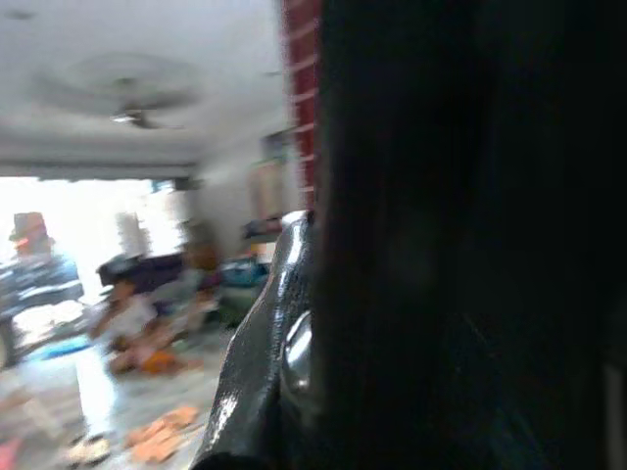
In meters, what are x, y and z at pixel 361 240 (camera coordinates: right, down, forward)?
(0.007, 0.001, 0.059)

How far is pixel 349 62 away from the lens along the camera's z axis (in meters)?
0.053

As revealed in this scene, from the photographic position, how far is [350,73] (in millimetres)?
53

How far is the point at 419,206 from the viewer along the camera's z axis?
0.181 ft

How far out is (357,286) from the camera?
0.195ft

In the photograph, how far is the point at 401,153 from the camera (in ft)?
0.175

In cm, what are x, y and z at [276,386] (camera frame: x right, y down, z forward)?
(-0.6, 2.3, 5.9)

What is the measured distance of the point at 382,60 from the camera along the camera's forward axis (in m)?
0.052

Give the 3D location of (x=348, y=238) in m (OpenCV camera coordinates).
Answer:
(0.005, 0.001, 0.060)

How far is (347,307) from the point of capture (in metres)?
0.060

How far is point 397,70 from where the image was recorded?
0.051 metres

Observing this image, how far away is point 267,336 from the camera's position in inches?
2.48
